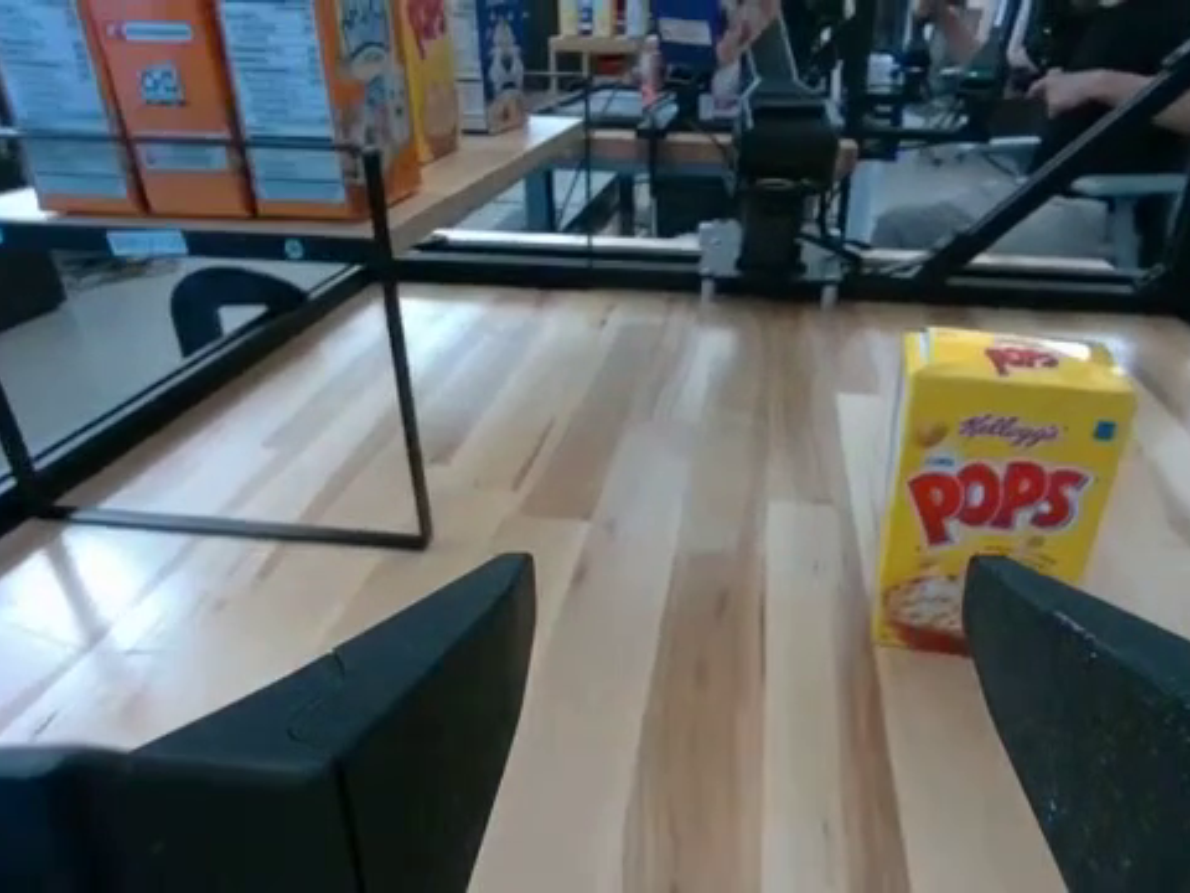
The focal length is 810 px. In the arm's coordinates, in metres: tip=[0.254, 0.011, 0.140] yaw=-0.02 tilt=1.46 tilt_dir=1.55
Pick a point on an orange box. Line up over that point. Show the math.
Orange box: at (40, 35)
Where the gripper would land: below the image
Error right in the image ~ -0.252 m
Error up in the image ~ 0.245 m
Image right, in the arm's axes = (cos(yaw), sin(yaw)) = (cos(-0.02), sin(-0.02)) = (1.000, -0.020)
Image up, in the arm's axes = (-sin(yaw), cos(yaw)) = (0.020, 1.000)
Move = error right * image right + error up * image up = -0.252 * (1.000, -0.020) + 0.245 * (0.020, 1.000) = (-0.247, 0.250) m
Goal = tip + move = (0.254, 0.011) + (-0.247, 0.250) = (0.007, 0.261) m
Length of the move = sqrt((-0.247)**2 + 0.250**2) = 0.351 m
Lined up already (within 0.02 m)? 0.351 >= 0.02, so no
